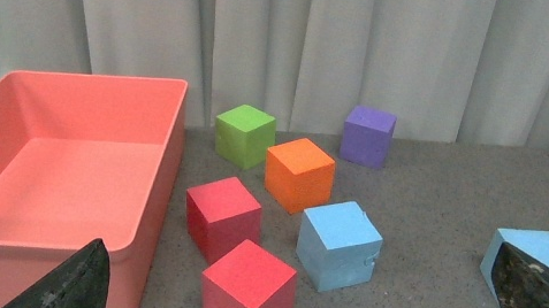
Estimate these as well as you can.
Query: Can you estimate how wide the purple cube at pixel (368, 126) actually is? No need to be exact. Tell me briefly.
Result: The purple cube at pixel (368, 126) has a width of 6cm.
